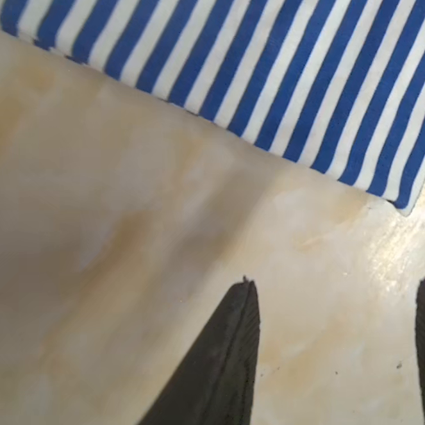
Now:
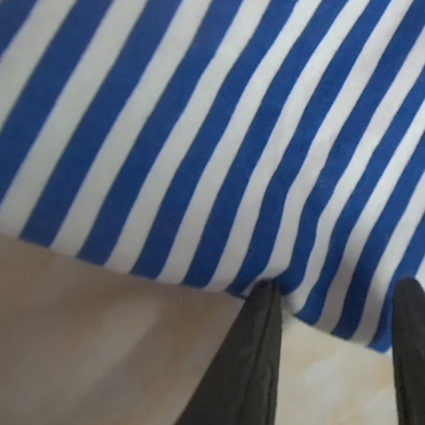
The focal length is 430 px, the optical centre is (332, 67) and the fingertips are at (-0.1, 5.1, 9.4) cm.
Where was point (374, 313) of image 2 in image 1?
[314, 143]
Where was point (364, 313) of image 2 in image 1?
[307, 144]
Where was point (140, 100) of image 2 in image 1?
out of view
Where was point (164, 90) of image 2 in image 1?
out of view
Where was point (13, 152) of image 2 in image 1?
out of view
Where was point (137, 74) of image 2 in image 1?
out of view
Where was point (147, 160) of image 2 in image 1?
[147, 14]
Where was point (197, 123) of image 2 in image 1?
out of view
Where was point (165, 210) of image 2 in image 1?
[158, 48]
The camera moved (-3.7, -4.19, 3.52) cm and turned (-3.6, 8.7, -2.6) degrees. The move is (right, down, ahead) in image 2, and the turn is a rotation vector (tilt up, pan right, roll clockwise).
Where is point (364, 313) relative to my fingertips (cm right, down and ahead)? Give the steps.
Match in image 1: (307, 144)
Lens distortion: small
With the camera's turn undone = (307, 144) rotated by (3.6, -8.7, 2.6) degrees = (238, 115)
Disparity in y = 115 - 313 = -198 px
Pixels from centre = 115 - 67 = 48 px
Depth = (focal length · move down - pixels from centre · move ahead) / disparity = (430 · (-4.19) - 48 · 3.52) / (-198) = (-1801.7 - 168.96) / (-198) = -1970.66 / (-198) = 10.0 cm
Right of the camera ≈ 0.7 cm
Down from the camera ≈ 5.3 cm
Offset = (right, down, depth) - fingertips = (0.7, 5.3, 10.0) - (-0.1, 5.1, 9.4) = (0.8, 0.2, 0.6) cm
Would the fingertips close on that exact spot? yes
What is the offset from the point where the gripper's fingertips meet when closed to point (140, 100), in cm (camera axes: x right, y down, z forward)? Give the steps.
Match in image 1: out of view, so can't triangulate
Estimated depth ≈ 8.0 cm
Right of the camera = (x - centre x) · depth / focal length = (140 - 332) · 8.0 / 430 = -3.6 cm
Down from the camera = (y - centre y) · depth / focal length = (100 - 67) · 8.0 / 430 = 0.6 cm
Offset = (right, down, depth) - fingertips = (-3.6, 0.6, 8.0) - (-0.1, 5.1, 9.4) = (-3.5, -4.5, -1.4) cm
Would the fingertips close on that exact spot? no
